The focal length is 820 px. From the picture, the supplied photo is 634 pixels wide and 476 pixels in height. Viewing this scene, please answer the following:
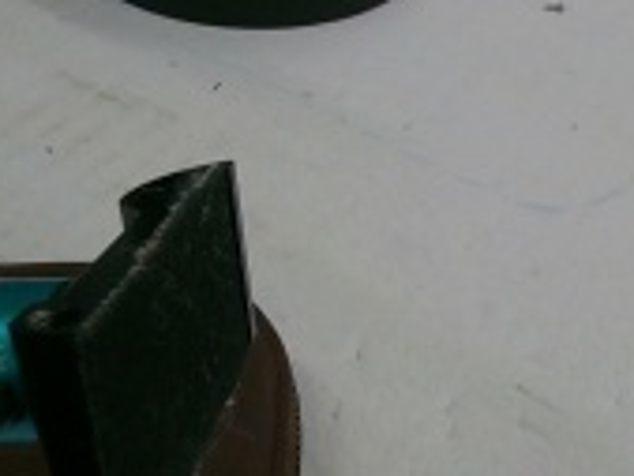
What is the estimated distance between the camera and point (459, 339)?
0.213m

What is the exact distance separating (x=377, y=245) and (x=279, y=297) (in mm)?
34

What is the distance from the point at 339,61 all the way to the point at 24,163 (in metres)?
0.113

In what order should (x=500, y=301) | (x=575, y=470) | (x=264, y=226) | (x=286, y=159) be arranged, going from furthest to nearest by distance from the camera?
(x=286, y=159) > (x=264, y=226) > (x=500, y=301) > (x=575, y=470)

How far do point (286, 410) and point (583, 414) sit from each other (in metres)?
0.076

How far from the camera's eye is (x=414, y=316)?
0.219 metres

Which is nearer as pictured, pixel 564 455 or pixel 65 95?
pixel 564 455

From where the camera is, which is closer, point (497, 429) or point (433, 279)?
point (497, 429)

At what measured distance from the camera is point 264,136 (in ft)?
0.901

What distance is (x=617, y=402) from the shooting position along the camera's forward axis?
198 mm

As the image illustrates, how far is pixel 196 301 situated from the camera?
10.1cm

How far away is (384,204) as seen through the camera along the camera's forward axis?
0.251 m

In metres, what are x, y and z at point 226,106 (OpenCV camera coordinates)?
(-0.029, -0.044, 0.285)

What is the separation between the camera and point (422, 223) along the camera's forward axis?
0.245 meters

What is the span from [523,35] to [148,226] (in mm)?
262

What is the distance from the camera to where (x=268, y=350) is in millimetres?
181

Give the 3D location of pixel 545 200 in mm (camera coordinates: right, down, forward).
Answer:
(73, -12, 252)

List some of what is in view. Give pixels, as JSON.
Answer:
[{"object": "pouch", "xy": [241, 425]}]
